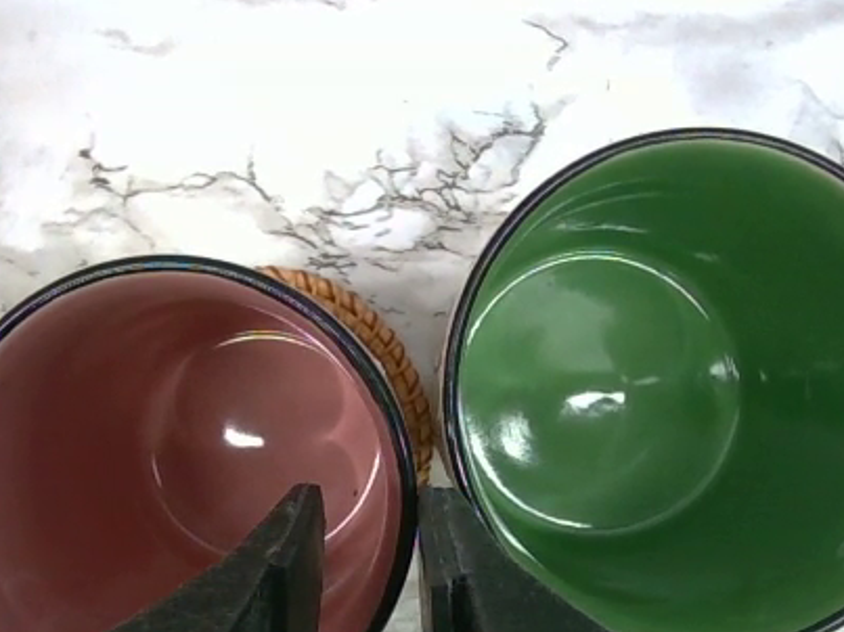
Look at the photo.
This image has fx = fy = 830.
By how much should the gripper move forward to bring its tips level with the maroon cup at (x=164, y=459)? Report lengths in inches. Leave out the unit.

2.1

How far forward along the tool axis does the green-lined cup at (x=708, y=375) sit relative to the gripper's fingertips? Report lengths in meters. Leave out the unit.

0.086

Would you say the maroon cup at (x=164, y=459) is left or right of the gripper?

left

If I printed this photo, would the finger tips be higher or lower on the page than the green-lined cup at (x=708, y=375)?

lower

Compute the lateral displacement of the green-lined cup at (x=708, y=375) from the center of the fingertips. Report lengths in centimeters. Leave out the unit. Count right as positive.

10.2

